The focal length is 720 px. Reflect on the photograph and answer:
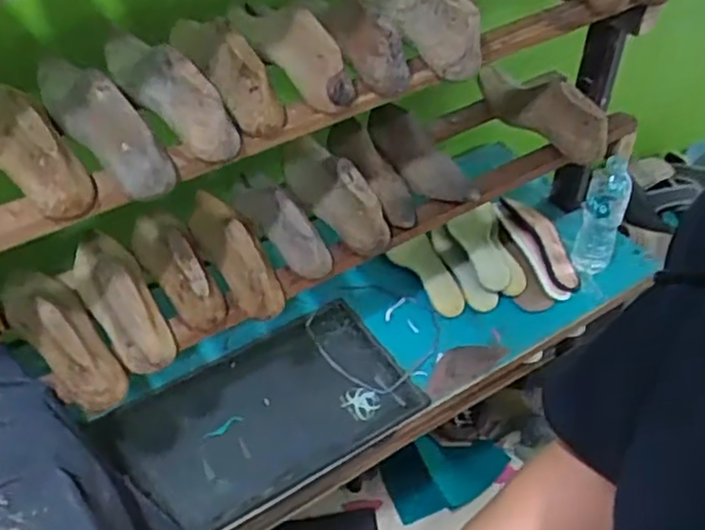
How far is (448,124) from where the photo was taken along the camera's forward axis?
1121 mm

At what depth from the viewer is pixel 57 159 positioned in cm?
62.3

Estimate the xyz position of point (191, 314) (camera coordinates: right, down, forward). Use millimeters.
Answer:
(-188, 57, 838)

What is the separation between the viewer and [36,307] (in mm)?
802

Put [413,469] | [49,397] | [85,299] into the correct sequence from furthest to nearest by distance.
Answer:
[413,469] → [85,299] → [49,397]

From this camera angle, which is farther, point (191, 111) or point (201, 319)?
point (201, 319)

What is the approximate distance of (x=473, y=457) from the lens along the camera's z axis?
5.247ft

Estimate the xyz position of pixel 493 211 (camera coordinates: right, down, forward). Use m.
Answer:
(0.250, -0.095, 1.269)

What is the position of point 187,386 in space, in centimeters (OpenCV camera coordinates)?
(-25.2, 18.5, 109.6)

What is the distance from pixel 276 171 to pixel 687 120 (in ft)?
3.94

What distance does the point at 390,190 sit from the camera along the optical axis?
1.01m

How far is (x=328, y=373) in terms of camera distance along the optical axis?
43.55 inches

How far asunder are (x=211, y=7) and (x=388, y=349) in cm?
56.8

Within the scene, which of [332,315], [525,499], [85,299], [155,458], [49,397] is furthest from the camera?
[332,315]

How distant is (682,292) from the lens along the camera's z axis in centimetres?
30.7

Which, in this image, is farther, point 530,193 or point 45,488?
point 530,193

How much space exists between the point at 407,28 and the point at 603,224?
21.51 inches

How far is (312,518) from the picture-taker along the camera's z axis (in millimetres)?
1582

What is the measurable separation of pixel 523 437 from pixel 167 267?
108.5cm

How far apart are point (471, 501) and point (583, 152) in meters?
0.88

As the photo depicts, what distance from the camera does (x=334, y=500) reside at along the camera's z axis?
5.256ft

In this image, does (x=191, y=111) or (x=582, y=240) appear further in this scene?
(x=582, y=240)

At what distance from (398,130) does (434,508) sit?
3.009ft
